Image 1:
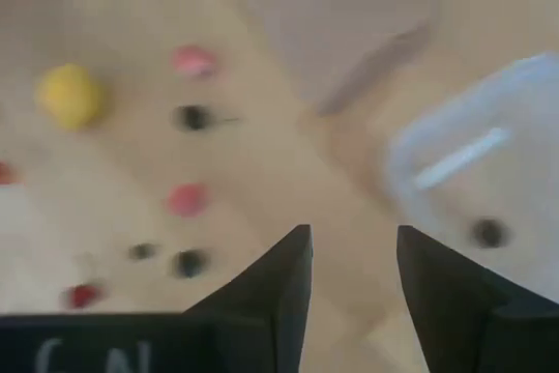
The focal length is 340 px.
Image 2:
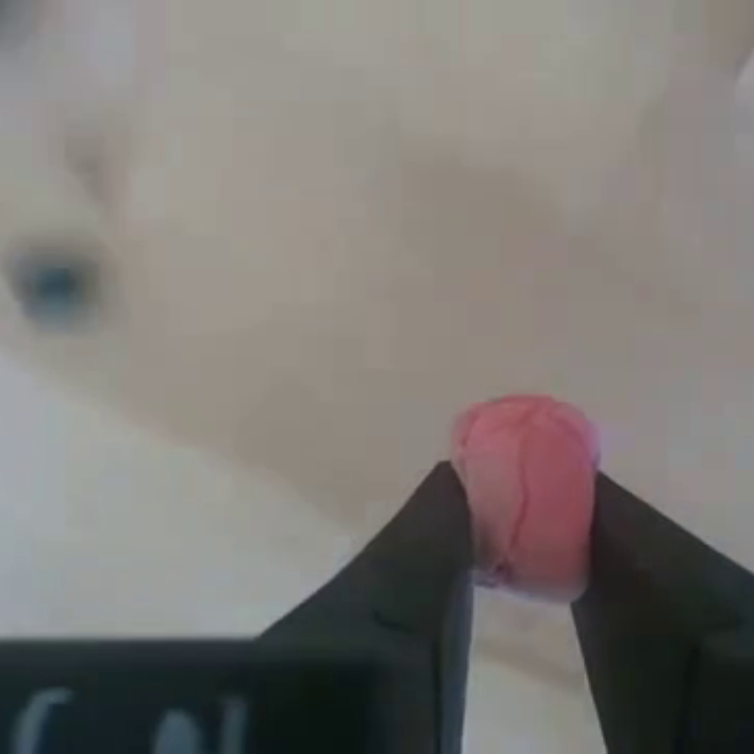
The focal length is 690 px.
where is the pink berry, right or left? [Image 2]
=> right
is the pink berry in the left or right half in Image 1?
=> left
